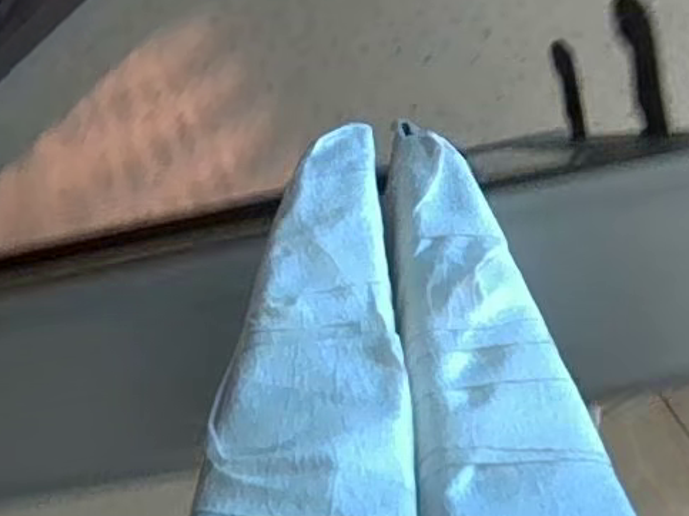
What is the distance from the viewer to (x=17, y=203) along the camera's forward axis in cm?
40.7

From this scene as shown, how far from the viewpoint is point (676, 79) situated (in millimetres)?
410

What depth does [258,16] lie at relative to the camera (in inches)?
15.84

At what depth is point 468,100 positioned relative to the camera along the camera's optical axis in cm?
41.1

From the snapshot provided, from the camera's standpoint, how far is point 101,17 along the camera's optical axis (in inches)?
15.50

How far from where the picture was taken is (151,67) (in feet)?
1.315

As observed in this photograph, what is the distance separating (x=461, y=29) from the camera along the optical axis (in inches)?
16.09

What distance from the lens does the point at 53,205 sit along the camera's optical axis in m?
0.409

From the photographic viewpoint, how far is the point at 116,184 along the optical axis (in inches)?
16.13

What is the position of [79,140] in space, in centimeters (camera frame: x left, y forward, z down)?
(12.0, 40.5, -5.3)
